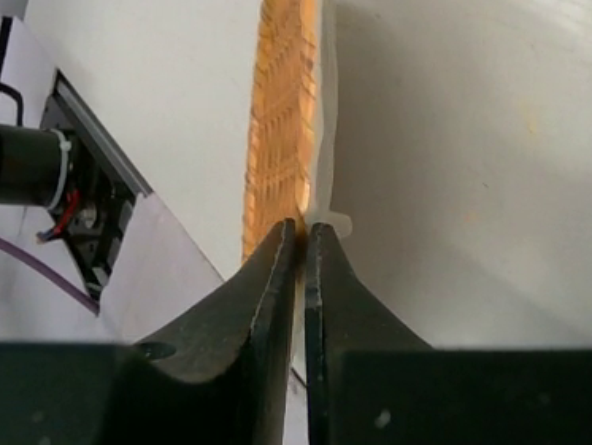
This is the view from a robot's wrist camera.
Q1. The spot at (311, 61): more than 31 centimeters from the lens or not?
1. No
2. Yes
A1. 1. No

